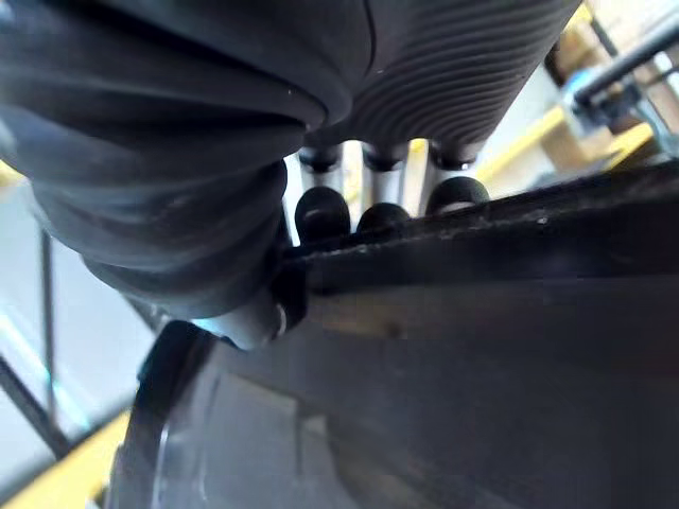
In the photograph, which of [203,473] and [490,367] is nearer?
[490,367]

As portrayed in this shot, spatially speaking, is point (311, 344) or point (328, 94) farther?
point (311, 344)

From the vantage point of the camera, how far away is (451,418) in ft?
0.26

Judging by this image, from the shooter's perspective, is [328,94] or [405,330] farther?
[405,330]

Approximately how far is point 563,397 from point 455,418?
24 millimetres

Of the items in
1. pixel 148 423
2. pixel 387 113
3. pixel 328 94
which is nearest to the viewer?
pixel 328 94

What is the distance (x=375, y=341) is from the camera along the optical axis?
96 millimetres

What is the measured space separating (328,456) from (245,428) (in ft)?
0.14

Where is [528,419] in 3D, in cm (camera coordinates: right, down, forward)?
(4.2, 3.3, 7.0)

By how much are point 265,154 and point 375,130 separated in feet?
0.14

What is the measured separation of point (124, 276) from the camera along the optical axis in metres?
0.07

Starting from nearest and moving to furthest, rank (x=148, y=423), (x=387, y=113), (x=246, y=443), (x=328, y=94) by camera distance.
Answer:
(x=328, y=94), (x=387, y=113), (x=246, y=443), (x=148, y=423)

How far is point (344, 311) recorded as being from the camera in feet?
0.33

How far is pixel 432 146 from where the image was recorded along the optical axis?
10.4cm

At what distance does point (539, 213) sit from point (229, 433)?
0.14 metres

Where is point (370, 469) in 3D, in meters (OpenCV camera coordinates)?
(0.011, 0.057, 0.091)

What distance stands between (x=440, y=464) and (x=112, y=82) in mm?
98

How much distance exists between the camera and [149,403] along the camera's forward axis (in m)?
0.18

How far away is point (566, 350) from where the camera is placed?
2.60 inches

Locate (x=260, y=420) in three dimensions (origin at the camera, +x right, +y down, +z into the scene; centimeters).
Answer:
(-2.7, 5.8, 12.2)

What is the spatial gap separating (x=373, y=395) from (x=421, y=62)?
0.08 m

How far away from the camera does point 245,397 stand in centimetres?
13.1

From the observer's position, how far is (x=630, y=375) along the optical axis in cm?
6.0
